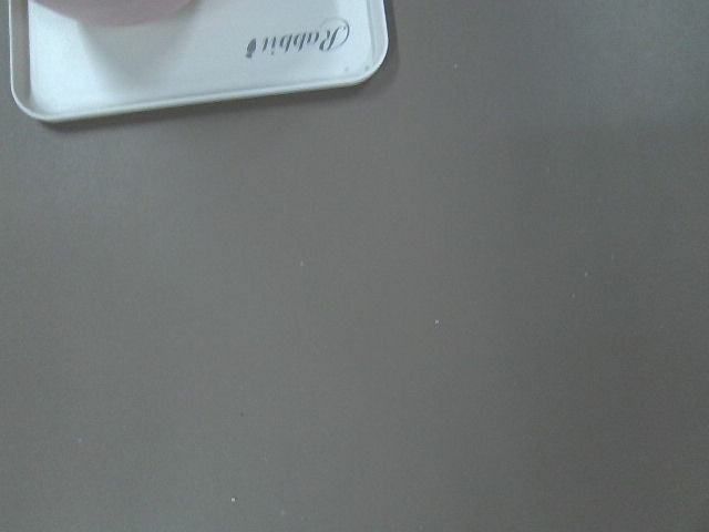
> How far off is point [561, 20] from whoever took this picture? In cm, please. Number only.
42.9
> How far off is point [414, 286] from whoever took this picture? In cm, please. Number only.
40.3
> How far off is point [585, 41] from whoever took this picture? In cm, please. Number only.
42.6
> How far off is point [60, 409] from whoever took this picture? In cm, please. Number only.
39.4
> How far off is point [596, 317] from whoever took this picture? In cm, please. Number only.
39.8
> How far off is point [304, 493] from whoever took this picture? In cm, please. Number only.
38.5
